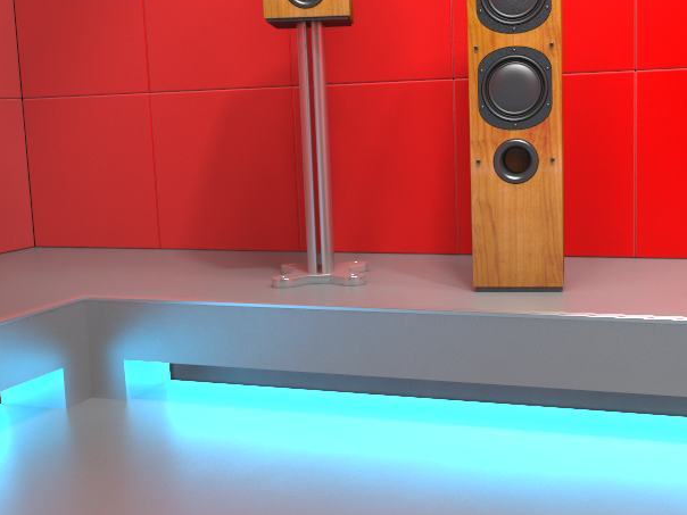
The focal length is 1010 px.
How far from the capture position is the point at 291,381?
250cm

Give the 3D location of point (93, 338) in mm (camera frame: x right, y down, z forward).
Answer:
(-603, 195, 2461)

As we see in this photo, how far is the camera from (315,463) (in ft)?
6.40

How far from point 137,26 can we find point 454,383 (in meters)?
1.62

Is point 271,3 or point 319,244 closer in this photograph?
point 271,3

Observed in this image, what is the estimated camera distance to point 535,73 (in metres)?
2.20

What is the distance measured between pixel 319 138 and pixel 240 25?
0.76 metres

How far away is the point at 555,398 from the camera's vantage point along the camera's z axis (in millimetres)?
2240

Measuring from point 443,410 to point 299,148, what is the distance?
1.10 metres

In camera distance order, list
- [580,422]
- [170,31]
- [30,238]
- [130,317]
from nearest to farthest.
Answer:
[580,422] → [130,317] → [170,31] → [30,238]

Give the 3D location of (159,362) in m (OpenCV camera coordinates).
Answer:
(-0.43, 0.25, 2.40)

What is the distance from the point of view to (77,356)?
2.43 meters

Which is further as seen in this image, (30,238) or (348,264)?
(30,238)

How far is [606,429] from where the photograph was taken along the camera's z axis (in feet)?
6.80

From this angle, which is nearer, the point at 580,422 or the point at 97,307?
the point at 580,422

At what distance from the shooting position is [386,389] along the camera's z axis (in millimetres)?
2399

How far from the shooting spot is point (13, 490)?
1.88 metres

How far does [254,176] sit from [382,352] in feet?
3.65

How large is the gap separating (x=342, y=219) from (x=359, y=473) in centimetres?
125

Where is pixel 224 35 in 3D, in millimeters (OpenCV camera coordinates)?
(-361, -674, 3087)

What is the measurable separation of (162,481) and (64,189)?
1.74 metres

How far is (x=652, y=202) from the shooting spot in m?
2.66

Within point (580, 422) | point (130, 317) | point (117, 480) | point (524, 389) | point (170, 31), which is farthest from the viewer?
point (170, 31)
